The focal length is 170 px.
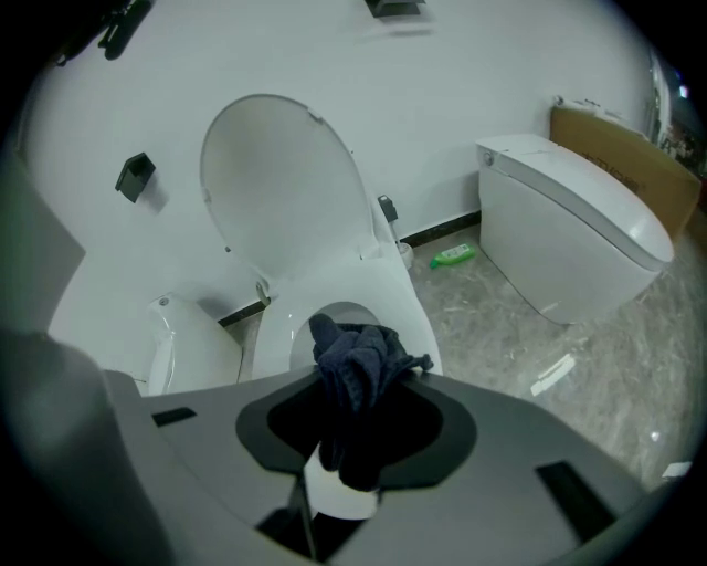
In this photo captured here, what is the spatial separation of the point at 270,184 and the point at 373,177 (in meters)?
0.45

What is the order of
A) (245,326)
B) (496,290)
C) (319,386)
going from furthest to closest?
(245,326) > (496,290) > (319,386)

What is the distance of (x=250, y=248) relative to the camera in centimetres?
37.2

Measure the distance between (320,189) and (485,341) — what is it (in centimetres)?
71.3

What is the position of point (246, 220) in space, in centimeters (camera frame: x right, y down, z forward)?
(-25.5, -15.0, 33.3)

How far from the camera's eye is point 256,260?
39.5cm

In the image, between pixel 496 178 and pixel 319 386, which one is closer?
pixel 319 386

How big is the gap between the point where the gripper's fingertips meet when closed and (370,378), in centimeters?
3.0

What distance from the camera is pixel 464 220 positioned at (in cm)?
80.1

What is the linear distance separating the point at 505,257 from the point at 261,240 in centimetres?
87.7

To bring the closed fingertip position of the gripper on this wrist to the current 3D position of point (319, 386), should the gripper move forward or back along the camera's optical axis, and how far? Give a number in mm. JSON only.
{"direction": "back", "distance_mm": 24}

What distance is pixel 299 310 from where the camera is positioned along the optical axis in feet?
1.22

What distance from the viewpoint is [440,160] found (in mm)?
565

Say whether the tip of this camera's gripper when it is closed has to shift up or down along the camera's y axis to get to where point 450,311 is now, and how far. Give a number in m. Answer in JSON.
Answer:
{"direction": "down", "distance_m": 0.055}

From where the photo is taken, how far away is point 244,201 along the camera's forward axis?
30.8 cm

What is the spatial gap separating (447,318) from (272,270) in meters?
0.65

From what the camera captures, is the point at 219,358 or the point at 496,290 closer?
the point at 496,290

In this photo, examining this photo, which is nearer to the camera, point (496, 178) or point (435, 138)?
point (496, 178)

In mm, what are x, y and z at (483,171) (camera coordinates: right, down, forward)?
(462, -414, 453)

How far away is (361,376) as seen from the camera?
0.08 metres

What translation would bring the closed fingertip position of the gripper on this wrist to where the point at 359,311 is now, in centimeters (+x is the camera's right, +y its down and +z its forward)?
(1.3, 0.4, 25.3)

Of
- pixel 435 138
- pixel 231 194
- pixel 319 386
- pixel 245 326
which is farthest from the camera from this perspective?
pixel 245 326

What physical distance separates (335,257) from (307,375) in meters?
0.35

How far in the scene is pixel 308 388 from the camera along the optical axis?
7.4 centimetres

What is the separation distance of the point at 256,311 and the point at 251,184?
102.1 centimetres

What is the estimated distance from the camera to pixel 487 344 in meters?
0.50

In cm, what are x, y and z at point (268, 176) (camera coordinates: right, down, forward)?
(-18.4, -22.7, 28.9)
